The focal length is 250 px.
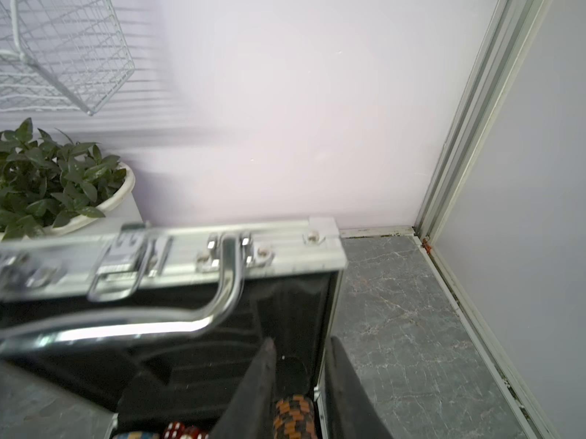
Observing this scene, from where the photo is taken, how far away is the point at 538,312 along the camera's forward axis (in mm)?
300

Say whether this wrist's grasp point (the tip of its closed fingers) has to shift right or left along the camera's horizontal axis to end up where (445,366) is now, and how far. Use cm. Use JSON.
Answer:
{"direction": "right", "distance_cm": 18.8}

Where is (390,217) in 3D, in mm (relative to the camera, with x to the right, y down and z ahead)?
(199, -4, 500)

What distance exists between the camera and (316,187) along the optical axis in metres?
0.442

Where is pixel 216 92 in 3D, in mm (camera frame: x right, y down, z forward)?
(-106, -167, 343)

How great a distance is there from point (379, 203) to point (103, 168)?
0.434 meters

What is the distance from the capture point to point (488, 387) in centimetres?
28.9

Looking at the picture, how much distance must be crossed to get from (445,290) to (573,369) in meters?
0.145

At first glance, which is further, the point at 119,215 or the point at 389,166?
the point at 389,166

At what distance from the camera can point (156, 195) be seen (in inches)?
16.80

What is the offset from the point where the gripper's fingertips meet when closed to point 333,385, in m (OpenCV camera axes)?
(0.010, -0.003, -0.023)

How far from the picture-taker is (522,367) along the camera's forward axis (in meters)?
0.303

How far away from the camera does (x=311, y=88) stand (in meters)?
0.350

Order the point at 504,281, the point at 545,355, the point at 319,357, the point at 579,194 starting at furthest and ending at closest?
the point at 504,281 > the point at 545,355 > the point at 579,194 > the point at 319,357

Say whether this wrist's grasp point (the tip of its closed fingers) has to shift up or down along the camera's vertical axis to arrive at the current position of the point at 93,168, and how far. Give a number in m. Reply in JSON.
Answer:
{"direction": "up", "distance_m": 0.104}

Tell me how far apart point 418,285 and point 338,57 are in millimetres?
339

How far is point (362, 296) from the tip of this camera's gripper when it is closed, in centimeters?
30.8

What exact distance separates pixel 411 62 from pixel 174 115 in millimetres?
346

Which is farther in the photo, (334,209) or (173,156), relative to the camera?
(334,209)

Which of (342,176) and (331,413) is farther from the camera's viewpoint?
(342,176)

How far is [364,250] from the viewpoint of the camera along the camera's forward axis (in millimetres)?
444

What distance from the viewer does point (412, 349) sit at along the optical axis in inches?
12.66

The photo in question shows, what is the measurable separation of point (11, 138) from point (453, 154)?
583mm

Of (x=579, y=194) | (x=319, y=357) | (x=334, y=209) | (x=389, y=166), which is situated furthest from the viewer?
(x=334, y=209)

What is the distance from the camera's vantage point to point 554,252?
0.919 feet

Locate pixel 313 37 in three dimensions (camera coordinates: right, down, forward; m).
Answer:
(0.027, -0.221, 0.315)

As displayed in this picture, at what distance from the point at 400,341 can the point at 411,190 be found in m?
0.260
